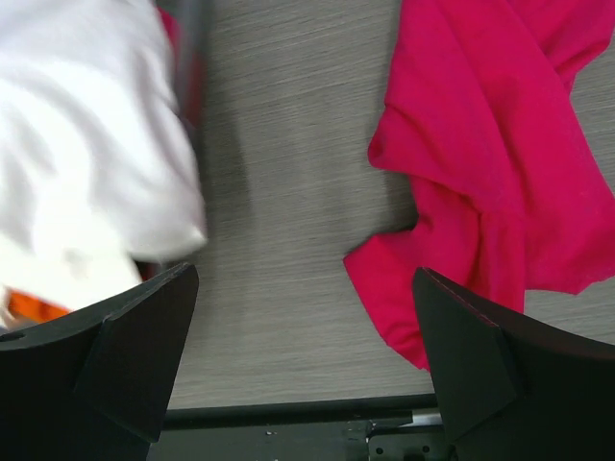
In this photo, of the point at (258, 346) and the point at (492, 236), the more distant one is the point at (258, 346).
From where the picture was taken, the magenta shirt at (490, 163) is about 280 mm away.
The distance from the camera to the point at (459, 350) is 103 mm.
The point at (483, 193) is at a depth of 268 mm.
